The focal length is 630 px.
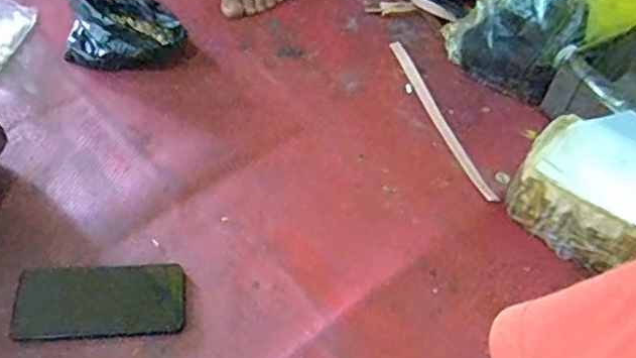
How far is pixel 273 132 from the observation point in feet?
2.704

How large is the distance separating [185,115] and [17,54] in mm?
279

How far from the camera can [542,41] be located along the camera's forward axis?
855 millimetres

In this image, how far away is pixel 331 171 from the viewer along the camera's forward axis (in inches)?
31.14

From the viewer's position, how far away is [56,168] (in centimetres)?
74.5

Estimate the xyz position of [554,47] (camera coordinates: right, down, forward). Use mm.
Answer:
(308, -171, 862)

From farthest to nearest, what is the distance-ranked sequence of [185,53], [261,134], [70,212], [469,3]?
1. [469,3]
2. [185,53]
3. [261,134]
4. [70,212]

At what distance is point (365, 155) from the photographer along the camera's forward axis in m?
0.815

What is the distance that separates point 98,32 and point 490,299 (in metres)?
0.605

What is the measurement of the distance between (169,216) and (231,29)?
1.259 feet

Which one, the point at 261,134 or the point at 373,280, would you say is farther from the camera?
the point at 261,134

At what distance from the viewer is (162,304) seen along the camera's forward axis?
0.628 metres

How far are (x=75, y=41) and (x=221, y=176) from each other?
32.5cm

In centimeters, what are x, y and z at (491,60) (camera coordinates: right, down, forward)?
(24.0, -16.6, 91.2)

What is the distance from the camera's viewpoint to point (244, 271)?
674mm

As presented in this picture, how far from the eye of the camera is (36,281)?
636mm

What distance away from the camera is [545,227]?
73.2 centimetres

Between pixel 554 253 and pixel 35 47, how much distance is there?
74.7cm

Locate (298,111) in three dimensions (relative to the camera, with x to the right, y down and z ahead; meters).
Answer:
(-0.027, -0.092, 0.862)

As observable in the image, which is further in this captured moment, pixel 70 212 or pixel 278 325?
pixel 70 212

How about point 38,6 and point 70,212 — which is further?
point 38,6

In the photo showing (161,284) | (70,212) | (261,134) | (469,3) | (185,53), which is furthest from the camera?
(469,3)

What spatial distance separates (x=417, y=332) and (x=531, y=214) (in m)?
0.200
